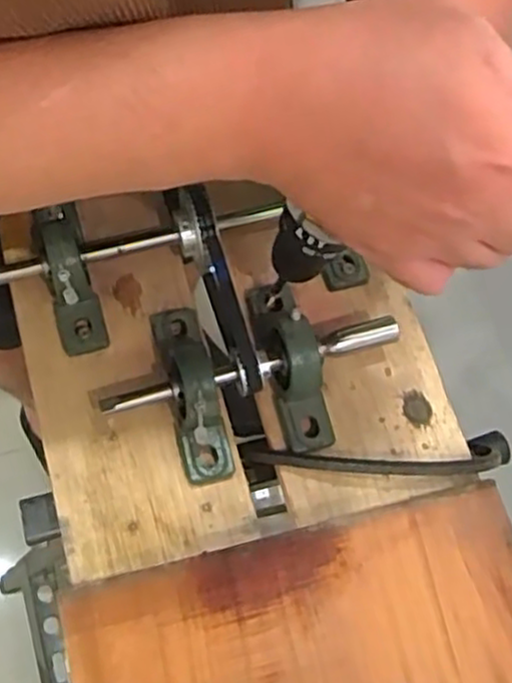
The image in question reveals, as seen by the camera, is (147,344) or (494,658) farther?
(147,344)

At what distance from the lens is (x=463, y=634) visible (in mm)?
456

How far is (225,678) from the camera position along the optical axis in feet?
1.418

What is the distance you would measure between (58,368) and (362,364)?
8.70 inches

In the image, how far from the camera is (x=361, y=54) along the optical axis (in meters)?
0.261

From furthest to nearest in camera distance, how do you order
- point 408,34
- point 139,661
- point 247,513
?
1. point 247,513
2. point 139,661
3. point 408,34

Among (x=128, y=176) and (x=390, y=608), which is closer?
(x=128, y=176)

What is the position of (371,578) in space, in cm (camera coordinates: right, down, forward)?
(7.1, 14.7, 46.0)

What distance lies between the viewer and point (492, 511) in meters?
0.484

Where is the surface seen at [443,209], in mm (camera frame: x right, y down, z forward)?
(73, -51, 287)

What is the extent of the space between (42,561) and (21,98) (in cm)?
78.3

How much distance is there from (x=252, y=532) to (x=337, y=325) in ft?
0.532

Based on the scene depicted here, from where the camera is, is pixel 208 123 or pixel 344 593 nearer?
pixel 208 123

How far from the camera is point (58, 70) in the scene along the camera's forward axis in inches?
9.98

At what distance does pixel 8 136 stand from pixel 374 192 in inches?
5.54

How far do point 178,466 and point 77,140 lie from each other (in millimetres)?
287

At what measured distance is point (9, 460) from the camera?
4.178ft

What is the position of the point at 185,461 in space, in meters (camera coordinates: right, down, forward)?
(-0.048, 0.082, 0.498)

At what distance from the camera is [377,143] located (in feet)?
0.890

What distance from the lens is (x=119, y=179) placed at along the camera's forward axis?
10.87 inches

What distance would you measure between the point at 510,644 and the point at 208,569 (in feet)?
0.617

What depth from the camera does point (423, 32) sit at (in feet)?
0.869

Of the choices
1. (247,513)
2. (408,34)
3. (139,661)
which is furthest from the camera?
(247,513)
